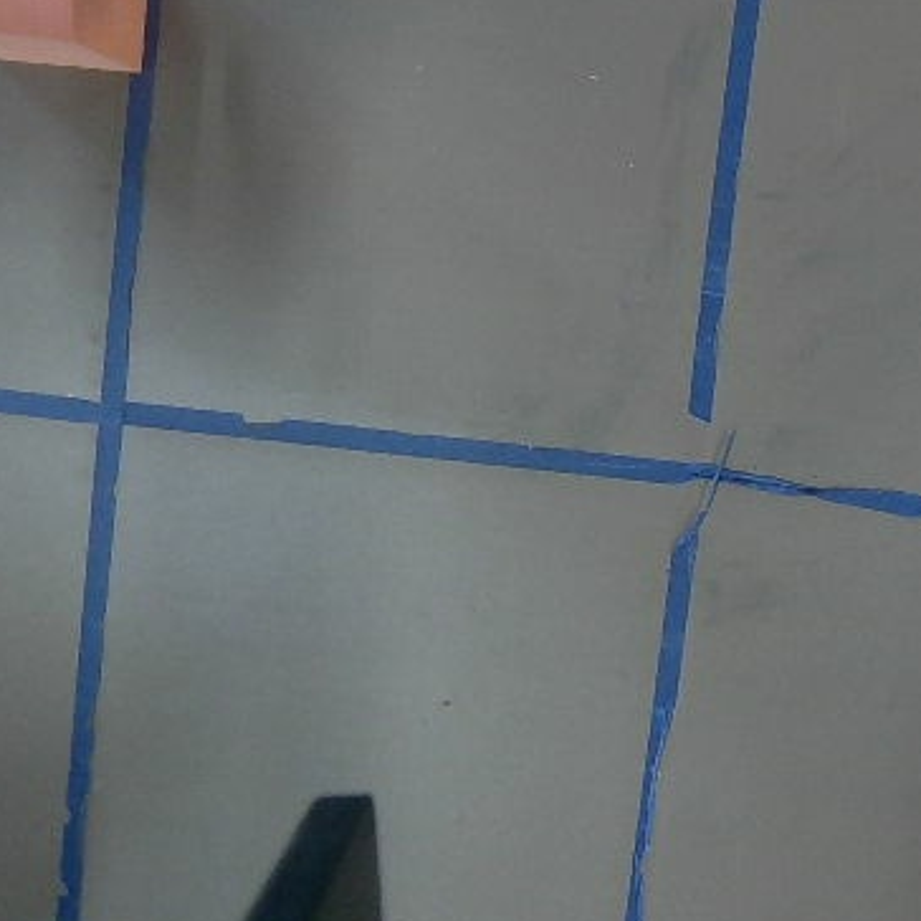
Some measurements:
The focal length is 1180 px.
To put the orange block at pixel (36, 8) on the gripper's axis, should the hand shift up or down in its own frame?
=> Up.
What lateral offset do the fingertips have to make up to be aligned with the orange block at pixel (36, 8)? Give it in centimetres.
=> Left 23.0 cm.
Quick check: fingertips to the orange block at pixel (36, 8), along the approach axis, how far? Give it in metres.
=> 0.274 m.
